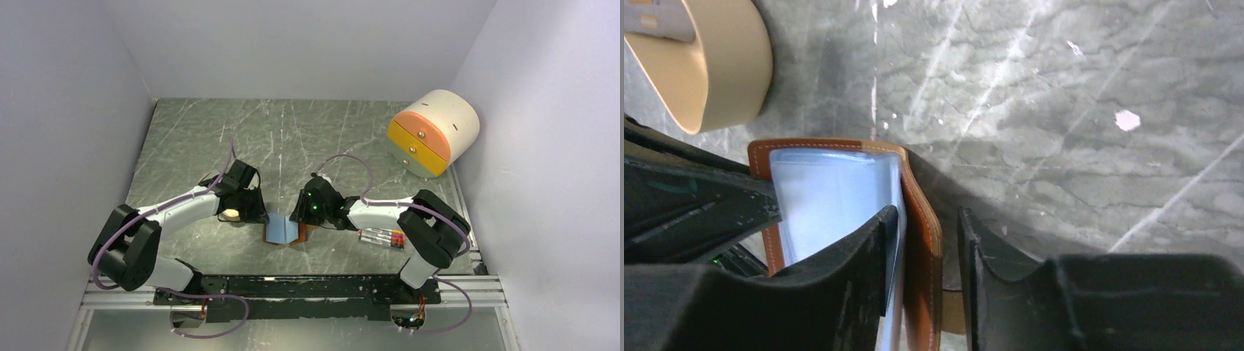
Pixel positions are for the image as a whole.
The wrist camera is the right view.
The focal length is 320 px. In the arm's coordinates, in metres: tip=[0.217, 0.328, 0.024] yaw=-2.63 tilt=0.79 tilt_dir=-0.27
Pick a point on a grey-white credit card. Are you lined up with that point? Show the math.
Grey-white credit card: pixel (657, 18)
Spot straight below the gripper: (927, 213)
Error right in the picture: about -0.237 m
Error up in the picture: about 0.096 m
Picture right, in the arm's axes = (cos(yaw), sin(yaw)) = (cos(-2.63), sin(-2.63)) = (-0.872, -0.490)
Picture up, in the arm's axes = (-sin(yaw), cos(yaw)) = (0.490, -0.872)
Move = error right * picture right + error up * picture up = -0.237 * (-0.872, -0.490) + 0.096 * (0.490, -0.872) = (0.254, 0.032) m
Goal = tip + move = (0.217, 0.328) + (0.254, 0.032) = (0.471, 0.360) m
Length of the move = sqrt(0.254^2 + 0.032^2) = 0.256 m
Lined up (within 0.02 m)? 0.256 >= 0.02, so no
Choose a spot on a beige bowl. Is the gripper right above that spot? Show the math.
Beige bowl: pixel (719, 66)
Spot straight below the gripper: (927, 213)
Error right in the picture: about -0.128 m
Error up in the picture: about 0.065 m
Picture right, in the arm's axes = (cos(yaw), sin(yaw)) = (cos(-2.63), sin(-2.63)) = (-0.872, -0.490)
Picture up, in the arm's axes = (-sin(yaw), cos(yaw)) = (0.490, -0.872)
Move = error right * picture right + error up * picture up = -0.128 * (-0.872, -0.490) + 0.065 * (0.490, -0.872) = (0.143, 0.006) m
Goal = tip + move = (0.217, 0.328) + (0.143, 0.006) = (0.360, 0.334) m
Length of the move = sqrt(0.143^2 + 0.006^2) = 0.143 m
Lined up (within 0.02 m)? 0.143 >= 0.02, so no
